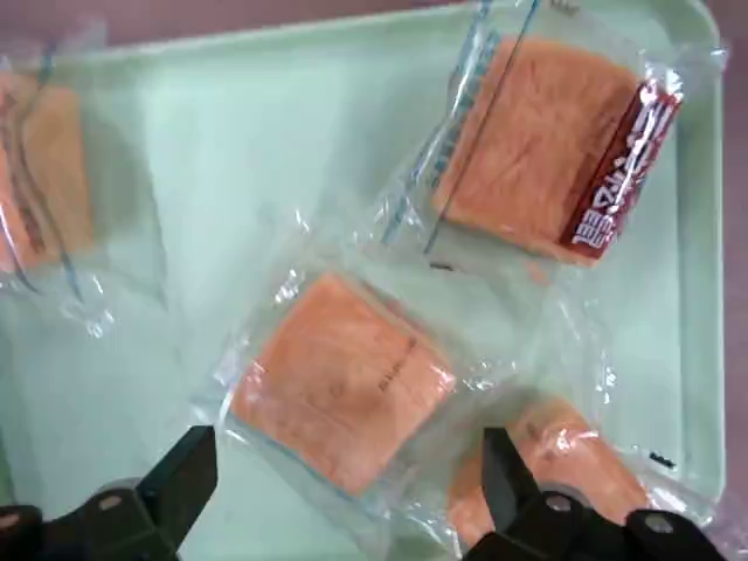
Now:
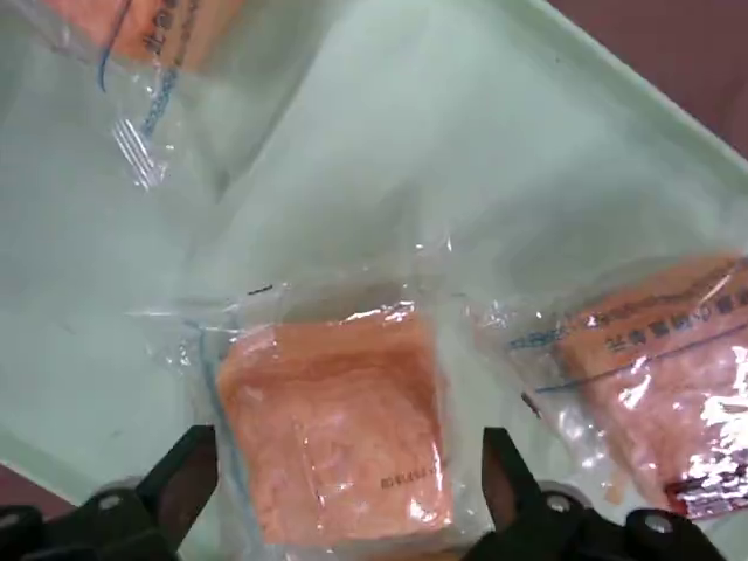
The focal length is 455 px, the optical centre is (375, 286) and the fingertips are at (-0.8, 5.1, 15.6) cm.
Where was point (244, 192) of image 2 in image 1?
[178, 289]
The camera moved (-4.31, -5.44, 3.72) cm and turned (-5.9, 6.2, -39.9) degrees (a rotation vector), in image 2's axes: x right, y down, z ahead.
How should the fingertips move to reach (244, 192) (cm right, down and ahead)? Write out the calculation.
Same point in image 1: (178, 289)
Lens distortion: small
With the camera's turn undone = (178, 289) rotated by (5.9, -6.2, 39.9) degrees = (180, 91)
Parallax in y = 91 - 192 = -101 px
Pixels from centre = 91 - 286 = -195 px
Depth = (focal length * move down - pixels from centre * move ahead) / parallax = (455 * (-5.44) - (-195) * 3.72) / (-101) = (-2475.2 - (-725.4)) / (-101) = -1749.8 / (-101) = 17.3 cm
Right of the camera = (x - centre x) * depth / focal length = (244 - 375) * 17.3 / 455 = -5.0 cm
Down from the camera = (y - centre y) * depth / focal length = (192 - 286) * 17.3 / 455 = -3.6 cm
Offset = (right, down, depth) - fingertips = (-5.0, -3.6, 17.3) - (-0.8, 5.1, 15.6) = (-4.2, -8.7, 1.7) cm
Would the fingertips close on that exact spot? no
